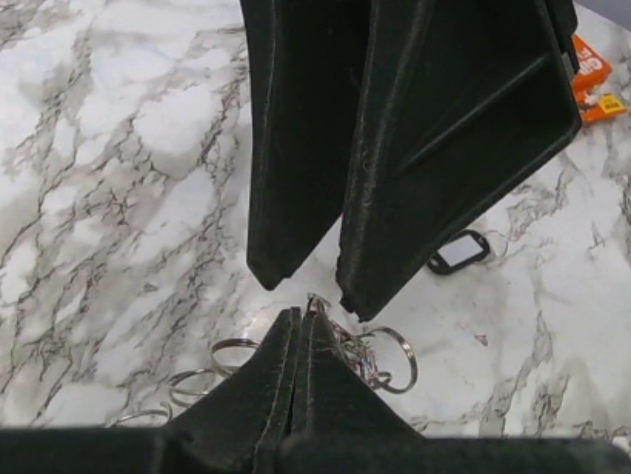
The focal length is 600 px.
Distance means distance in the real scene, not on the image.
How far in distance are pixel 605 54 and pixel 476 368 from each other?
1.216 feet

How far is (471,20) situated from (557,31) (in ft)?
0.086

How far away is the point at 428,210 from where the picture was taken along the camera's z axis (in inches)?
5.90

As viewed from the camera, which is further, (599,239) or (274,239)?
(599,239)

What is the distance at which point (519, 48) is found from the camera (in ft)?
0.498

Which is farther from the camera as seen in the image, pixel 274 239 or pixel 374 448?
pixel 274 239

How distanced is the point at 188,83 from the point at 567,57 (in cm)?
28.8

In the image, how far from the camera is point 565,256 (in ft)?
1.279

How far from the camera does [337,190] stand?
7.38 inches

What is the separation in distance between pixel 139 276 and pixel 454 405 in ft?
0.579

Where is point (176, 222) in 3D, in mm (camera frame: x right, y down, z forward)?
(-77, -8, 335)

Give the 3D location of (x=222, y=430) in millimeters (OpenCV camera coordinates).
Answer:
(-12, 25, 78)

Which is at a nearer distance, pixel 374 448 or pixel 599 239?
pixel 374 448

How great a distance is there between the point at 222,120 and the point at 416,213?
262 mm

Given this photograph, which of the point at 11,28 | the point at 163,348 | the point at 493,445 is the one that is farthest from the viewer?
the point at 11,28

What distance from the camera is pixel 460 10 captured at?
147mm

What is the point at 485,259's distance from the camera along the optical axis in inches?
14.65

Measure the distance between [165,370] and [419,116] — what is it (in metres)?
0.195

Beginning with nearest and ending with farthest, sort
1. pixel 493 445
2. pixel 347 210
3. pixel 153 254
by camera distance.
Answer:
pixel 493 445, pixel 347 210, pixel 153 254

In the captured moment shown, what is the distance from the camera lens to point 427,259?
152mm

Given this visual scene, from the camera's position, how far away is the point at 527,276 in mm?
372

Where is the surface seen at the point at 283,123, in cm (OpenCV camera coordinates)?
(-0.9, -3.2, 17.1)

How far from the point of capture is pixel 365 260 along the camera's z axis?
0.139 metres
